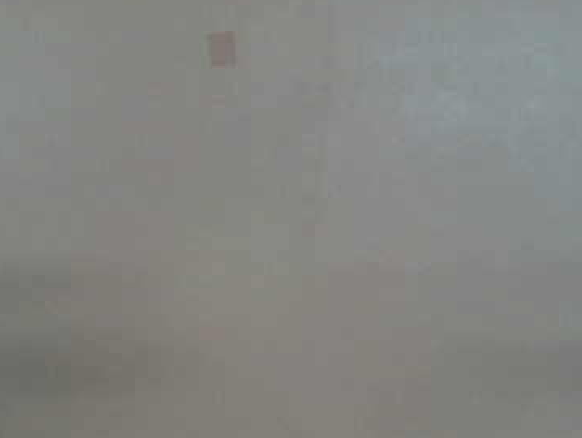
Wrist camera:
**Let me know the depth of point x=108, y=155. Give it in millimeters. Just the number.**
562

**Let me know the depth of point x=102, y=318. Give it in millimeters. Just the number.**
578

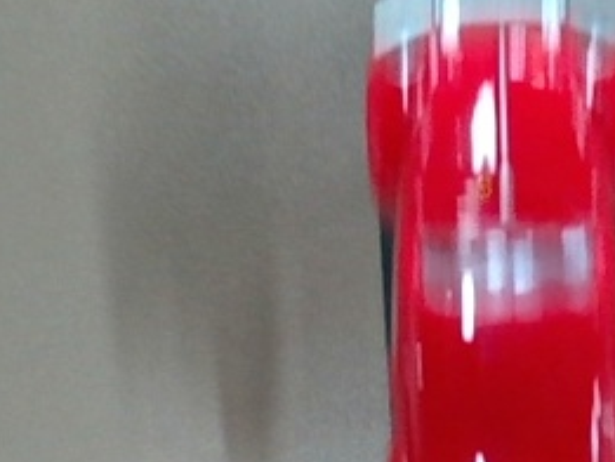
**Let me know the depth of point x=430, y=302. Give it in millimeters. Just the number.**
121

**Let me know the depth of point x=93, y=274. Give it in millimeters. Just the number.**
182

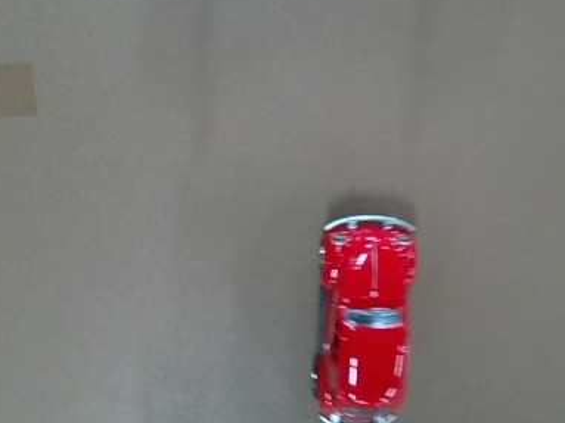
**Let me know the depth of point x=106, y=136. Give it in millimeters. Just the number.**
267

**Let me know the depth of point x=292, y=52. Give it in millimeters. Just the number.**
263

